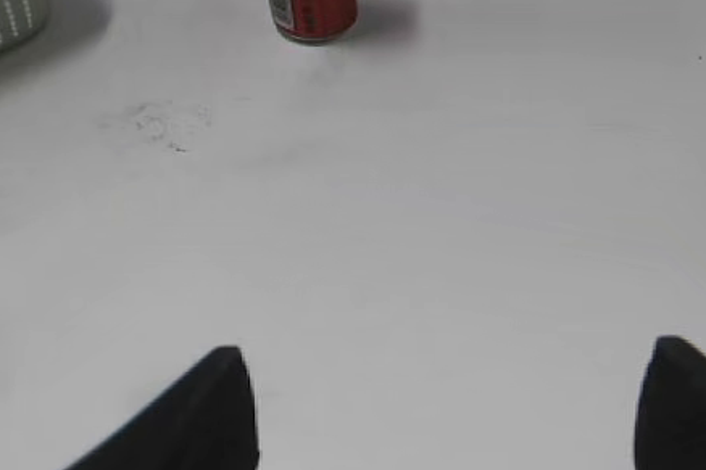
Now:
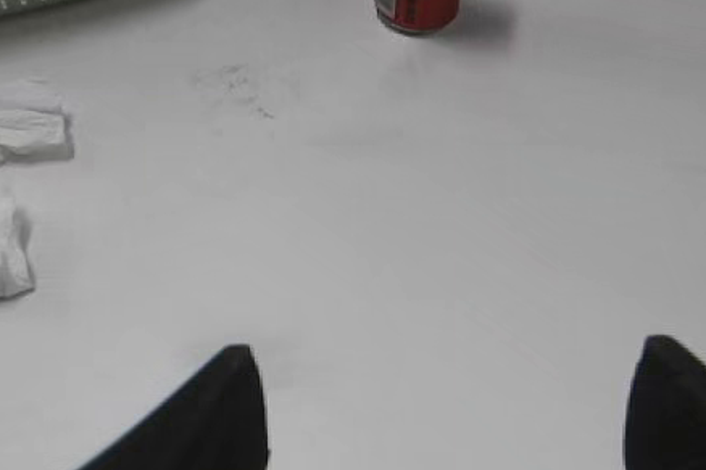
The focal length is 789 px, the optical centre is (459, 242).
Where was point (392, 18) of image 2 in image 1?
[292, 30]
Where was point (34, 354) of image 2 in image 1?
out of view
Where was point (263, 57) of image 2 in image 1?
[167, 92]
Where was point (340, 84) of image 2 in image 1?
[250, 105]
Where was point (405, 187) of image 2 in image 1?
[330, 197]
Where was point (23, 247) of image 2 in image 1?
out of view
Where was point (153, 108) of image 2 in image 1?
[62, 163]
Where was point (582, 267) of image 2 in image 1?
[518, 245]
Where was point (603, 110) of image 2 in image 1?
[517, 86]
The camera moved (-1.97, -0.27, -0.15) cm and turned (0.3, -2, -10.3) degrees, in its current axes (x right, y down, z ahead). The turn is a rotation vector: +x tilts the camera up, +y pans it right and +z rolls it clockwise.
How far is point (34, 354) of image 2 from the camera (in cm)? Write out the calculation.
Match in image 1: out of view, so can't triangulate
Depth ≈ 34.3 cm
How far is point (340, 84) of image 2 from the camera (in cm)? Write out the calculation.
Match in image 1: (250, 105)
Lens distortion: small
Corrected for the turn = (250, 105) rotated by (-0.3, 2, 10.3) degrees = (306, 78)
Disparity in x = 306 − 340 = -34 px
Pixels from centre = 306 − 459 = -153 px
Depth = (focal length × move right − pixels from centre × move ahead) / disparity = (789 × (-1.97) − (-153) × (-0.15)) / (-34) = (-1554.33 − 22.95) / (-34) = -1577.28 / (-34) = 46.4 cm
